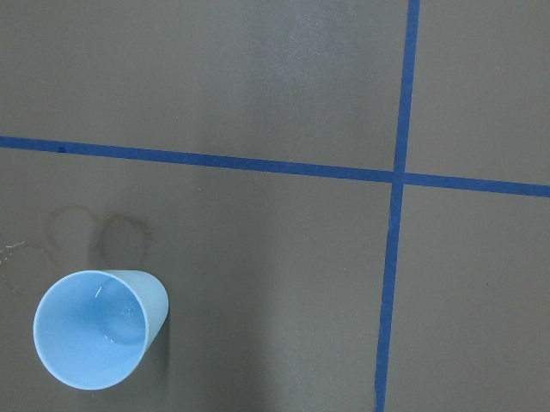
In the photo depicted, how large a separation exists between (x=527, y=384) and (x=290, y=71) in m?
0.338

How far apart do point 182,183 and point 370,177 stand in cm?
16.3

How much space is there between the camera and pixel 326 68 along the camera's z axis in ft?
1.134

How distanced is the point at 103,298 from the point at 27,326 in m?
0.077

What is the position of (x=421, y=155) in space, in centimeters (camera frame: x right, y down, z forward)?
(12.6, -4.2, 34.3)

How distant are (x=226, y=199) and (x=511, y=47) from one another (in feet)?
0.924

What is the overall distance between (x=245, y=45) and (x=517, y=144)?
252mm

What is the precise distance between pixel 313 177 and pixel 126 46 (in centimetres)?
20.0

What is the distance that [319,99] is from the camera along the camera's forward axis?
0.345m

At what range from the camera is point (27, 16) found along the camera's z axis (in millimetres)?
351

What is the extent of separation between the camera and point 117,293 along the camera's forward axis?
0.337m

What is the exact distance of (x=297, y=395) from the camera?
33.9 cm

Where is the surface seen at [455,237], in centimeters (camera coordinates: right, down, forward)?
(15.4, 2.8, 34.0)

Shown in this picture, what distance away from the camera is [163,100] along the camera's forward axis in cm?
34.7

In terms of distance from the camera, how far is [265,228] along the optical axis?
343mm

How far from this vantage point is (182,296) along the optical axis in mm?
343

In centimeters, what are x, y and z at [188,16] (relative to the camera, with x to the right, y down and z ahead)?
(-7.6, -16.6, 34.9)

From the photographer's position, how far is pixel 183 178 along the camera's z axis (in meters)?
0.345
